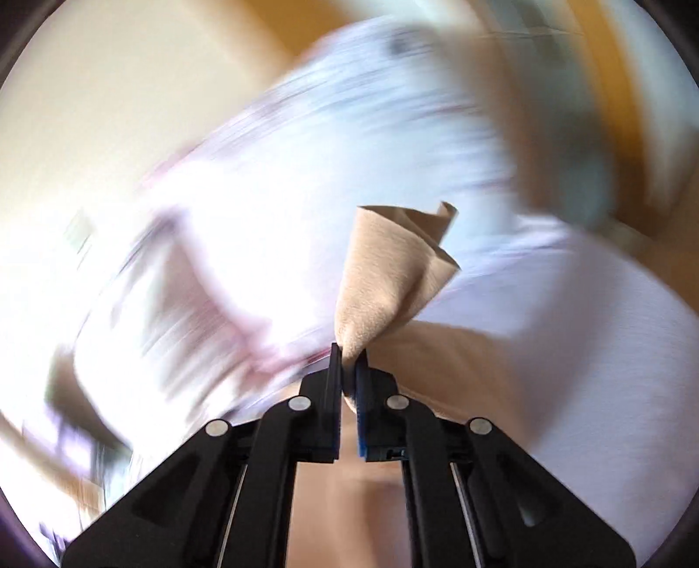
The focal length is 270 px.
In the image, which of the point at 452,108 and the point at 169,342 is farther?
the point at 169,342

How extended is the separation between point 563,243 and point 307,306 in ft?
1.209

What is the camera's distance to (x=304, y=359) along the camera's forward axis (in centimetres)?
39.0

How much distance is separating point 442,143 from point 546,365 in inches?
9.85

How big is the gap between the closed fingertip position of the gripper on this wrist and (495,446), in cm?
8.6

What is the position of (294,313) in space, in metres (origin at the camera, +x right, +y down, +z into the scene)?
(-0.071, 0.038, 0.347)

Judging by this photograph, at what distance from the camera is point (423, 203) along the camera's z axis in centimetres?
26.4

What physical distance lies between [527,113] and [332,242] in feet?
1.160

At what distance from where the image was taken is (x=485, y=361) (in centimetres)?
25.5

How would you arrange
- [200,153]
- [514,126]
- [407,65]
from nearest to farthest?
[407,65]
[514,126]
[200,153]

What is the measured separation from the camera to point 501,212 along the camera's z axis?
270mm

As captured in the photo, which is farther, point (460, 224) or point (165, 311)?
point (165, 311)

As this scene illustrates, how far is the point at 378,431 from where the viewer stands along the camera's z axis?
0.224 feet

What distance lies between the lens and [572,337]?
0.664 feet

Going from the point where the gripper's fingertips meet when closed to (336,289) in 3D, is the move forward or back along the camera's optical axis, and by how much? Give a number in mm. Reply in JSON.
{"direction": "forward", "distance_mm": 188}

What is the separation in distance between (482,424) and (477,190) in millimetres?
263

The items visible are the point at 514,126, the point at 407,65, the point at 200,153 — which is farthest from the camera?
the point at 200,153

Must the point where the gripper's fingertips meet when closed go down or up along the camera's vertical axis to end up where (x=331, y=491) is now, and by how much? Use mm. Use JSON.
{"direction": "down", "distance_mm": 181}

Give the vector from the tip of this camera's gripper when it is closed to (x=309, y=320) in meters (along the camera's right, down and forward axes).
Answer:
(-0.052, 0.010, 0.221)

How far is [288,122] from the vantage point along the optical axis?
0.846 feet

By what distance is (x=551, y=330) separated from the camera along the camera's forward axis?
0.226m

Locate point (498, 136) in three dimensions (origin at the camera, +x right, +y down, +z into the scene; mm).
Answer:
(177, -175, 246)

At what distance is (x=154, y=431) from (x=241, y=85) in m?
0.699

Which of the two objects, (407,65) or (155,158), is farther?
(155,158)

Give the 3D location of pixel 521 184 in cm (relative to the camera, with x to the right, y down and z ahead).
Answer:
(21.9, -12.7, 27.1)

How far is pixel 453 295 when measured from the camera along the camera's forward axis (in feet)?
1.157

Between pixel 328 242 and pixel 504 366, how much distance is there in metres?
0.232
